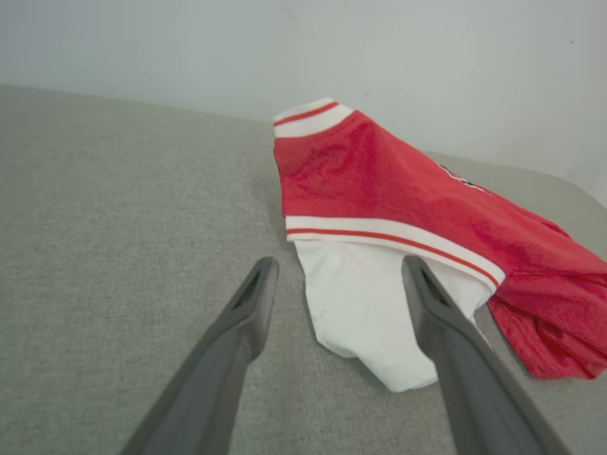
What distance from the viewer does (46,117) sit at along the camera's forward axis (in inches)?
10.58

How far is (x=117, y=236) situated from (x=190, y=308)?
6.7cm

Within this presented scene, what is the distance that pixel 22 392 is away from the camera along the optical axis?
13.3 centimetres

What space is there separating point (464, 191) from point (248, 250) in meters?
0.155

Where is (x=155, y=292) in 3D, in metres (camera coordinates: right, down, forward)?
(-0.079, 0.035, 0.174)

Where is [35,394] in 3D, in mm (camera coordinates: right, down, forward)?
(-110, 69, 134)

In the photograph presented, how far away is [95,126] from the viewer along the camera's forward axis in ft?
0.899

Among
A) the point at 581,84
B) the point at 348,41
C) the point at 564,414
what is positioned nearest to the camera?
the point at 564,414

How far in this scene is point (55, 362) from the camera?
0.468 feet

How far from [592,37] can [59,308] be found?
0.889 metres

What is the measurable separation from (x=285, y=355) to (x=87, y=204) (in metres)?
0.156

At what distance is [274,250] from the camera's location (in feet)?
0.695

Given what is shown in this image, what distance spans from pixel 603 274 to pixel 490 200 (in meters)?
0.091

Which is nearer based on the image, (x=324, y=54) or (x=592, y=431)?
(x=592, y=431)

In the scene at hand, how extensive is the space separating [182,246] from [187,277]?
0.024 meters

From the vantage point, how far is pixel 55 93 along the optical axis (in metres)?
0.304

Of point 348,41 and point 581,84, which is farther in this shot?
point 581,84

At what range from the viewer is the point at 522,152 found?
2.425 feet

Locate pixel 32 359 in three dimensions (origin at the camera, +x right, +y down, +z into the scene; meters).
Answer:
(-0.117, 0.058, 0.141)

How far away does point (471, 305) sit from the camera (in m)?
0.193

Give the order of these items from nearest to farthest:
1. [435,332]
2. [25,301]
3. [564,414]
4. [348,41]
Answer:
[435,332] < [25,301] < [564,414] < [348,41]

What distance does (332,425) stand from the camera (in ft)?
0.492

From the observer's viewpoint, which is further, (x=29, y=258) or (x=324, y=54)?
(x=324, y=54)
